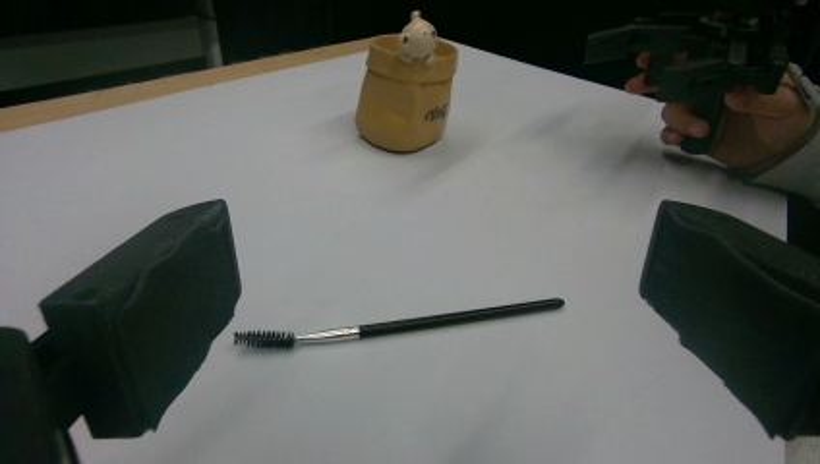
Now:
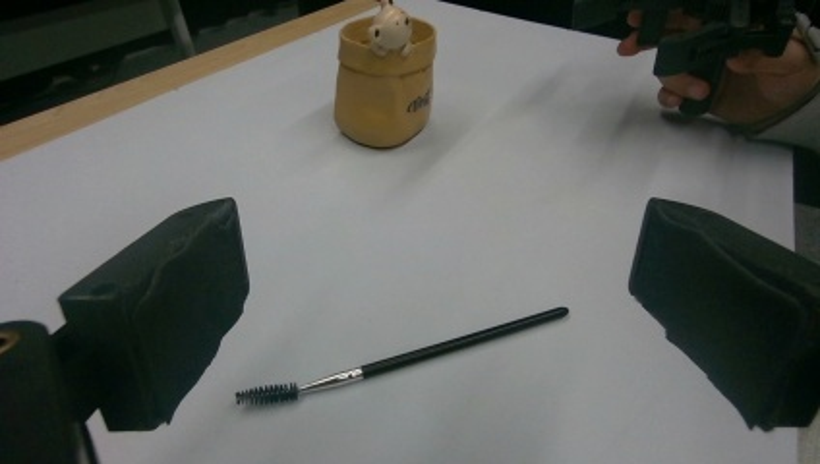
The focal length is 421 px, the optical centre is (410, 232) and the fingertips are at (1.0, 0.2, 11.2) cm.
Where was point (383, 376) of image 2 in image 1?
[379, 338]
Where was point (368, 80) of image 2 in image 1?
[392, 85]
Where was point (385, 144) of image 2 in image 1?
[401, 148]
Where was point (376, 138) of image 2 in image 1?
[392, 141]
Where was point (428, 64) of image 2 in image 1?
[448, 79]
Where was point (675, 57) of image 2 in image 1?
[676, 83]
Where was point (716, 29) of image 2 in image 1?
[715, 64]
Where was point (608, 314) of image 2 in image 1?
[605, 309]
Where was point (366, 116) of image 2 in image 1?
[386, 120]
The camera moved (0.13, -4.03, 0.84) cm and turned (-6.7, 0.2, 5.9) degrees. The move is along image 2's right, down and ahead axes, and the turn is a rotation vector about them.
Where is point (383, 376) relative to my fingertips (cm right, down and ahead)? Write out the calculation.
Same point in image 1: (379, 338)
Lens distortion: small
Corrected for the turn = (379, 338) rotated by (6.7, -0.2, -5.9) degrees = (387, 290)
Shift in y = 290 − 376 = -86 px
Pixels from centre = 290 − 232 = 58 px
Depth = (focal length × move down − pixels from centre × move ahead) / shift = (421 × (-4.03) − 58 × 0.84) / (-86) = (-1696.63 − 48.72) / (-86) = -1745.35 / (-86) = 20.3 cm
Right of the camera = (x − centre x) × depth / focal length = (383 − 410) × 20.3 / 421 = -1.3 cm
Down from the camera = (y − centre y) × depth / focal length = (376 − 232) × 20.3 / 421 = 6.9 cm
Offset = (right, down, depth) − fingertips = (-1.3, 6.9, 20.3) − (1.0, 0.2, 11.2) = (-2.3, 6.7, 9.1) cm
Would closing now pinch that exact spot? no
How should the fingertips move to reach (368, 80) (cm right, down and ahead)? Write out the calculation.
Same point in image 1: (392, 85)
Lens distortion: small
Corrected for the turn = (392, 85) rotated by (6.7, -0.2, -5.9) degrees = (371, 30)
Shift in y = 30 − 80 = -50 px
Pixels from centre = 30 − 232 = -202 px
Depth = (focal length × move down − pixels from centre × move ahead) / shift = (421 × (-4.03) − (-202) × 0.84) / (-50) = (-1696.63 − (-169.68)) / (-50) = -1526.95 / (-50) = 30.5 cm
Right of the camera = (x − centre x) × depth / focal length = (368 − 410) × 30.5 / 421 = -3.0 cm
Down from the camera = (y − centre y) × depth / focal length = (80 − 232) × 30.5 / 421 = -11.0 cm
Offset = (right, down, depth) − fingertips = (-3.0, -11.0, 30.5) − (1.0, 0.2, 11.2) = (-4.0, -11.2, 19.3) cm
Would closing now pinch that exact spot? no
